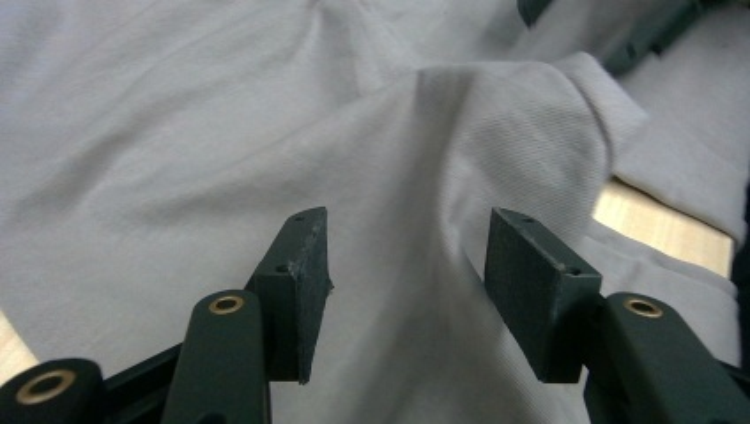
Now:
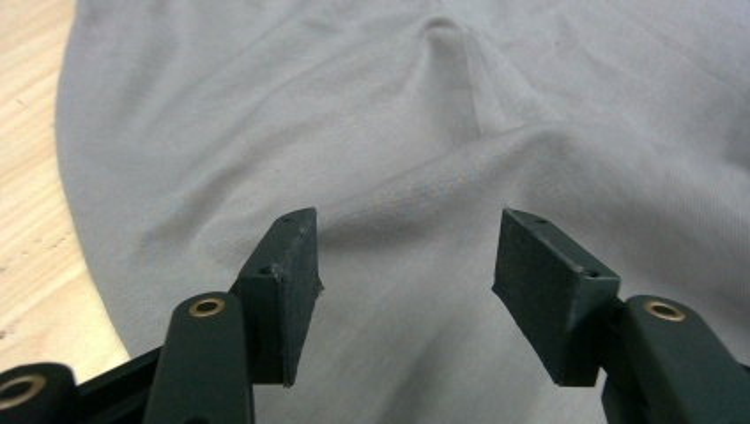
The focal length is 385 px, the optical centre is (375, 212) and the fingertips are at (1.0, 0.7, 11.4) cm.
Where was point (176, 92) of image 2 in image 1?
[58, 63]
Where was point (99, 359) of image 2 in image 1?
out of view
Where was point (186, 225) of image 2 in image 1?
[68, 191]
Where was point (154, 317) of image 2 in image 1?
[30, 281]
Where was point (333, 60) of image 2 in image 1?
[222, 30]
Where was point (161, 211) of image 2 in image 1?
[37, 178]
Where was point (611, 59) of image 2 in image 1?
[492, 26]
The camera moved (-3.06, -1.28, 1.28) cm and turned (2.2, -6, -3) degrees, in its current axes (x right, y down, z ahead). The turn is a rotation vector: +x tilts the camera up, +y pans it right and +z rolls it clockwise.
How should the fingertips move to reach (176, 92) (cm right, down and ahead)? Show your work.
In image 1: (58, 63)
Lens distortion: small
Without the rotation = (58, 63) rotated by (-2.2, 6, 3) degrees = (131, 76)
Parallax in x = 131 − 176 = -45 px
Pixels from centre = 131 − 375 = -244 px
Depth = (focal length × move right − pixels from centre × move ahead) ÷ parallax = (385 × (-3.06) − (-244) × 1.28) ÷ (-45) = (-1178.1 − (-312.32)) ÷ (-45) = -865.78 ÷ (-45) = 19.2 cm
Right of the camera = (x − centre x) × depth ÷ focal length = (176 − 375) × 19.2 ÷ 385 = -9.9 cm
Down from the camera = (y − centre y) × depth ÷ focal length = (92 − 212) × 19.2 ÷ 385 = -6.0 cm
From the fingertips = (right, down, depth) − fingertips = (-9.9, -6.0, 19.2) − (1.0, 0.7, 11.4) = (-10.9, -6.7, 7.8) cm
Is that point where the fingertips would close? no
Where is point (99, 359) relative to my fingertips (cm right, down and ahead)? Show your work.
In image 1: out of view, so can't triangulate
Estimated depth ≈ 12.6 cm
Right of the camera = (x − centre x) × depth ÷ focal length = (99 − 375) × 12.6 ÷ 385 = -9.0 cm
Down from the camera = (y − centre y) × depth ÷ focal length = (359 − 212) × 12.6 ÷ 385 = 4.8 cm
From the fingertips = (right, down, depth) − fingertips = (-9.0, 4.8, 12.6) − (1.0, 0.7, 11.4) = (-10.0, 4.1, 1.2) cm
Is that point where the fingertips would close? no
